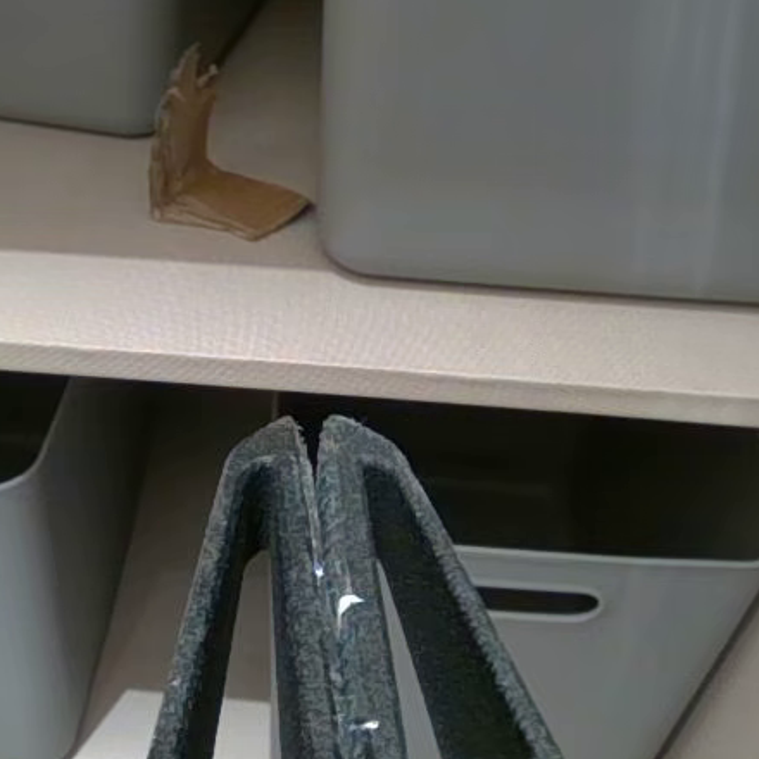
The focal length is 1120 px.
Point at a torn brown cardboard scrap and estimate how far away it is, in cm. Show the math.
Position in the image: (211, 199)
Edges: (160, 107), (251, 238)
Apparent span = √((251 - 160)² + (238 - 107)²) = 160 px
Real span ≈ 7.3 cm
Depth = focal length × real span / apparent span = 1120 × 7.3 / 160 = 51.1 cm
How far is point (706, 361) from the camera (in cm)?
45.8
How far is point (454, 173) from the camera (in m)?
0.441
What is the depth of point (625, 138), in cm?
42.0
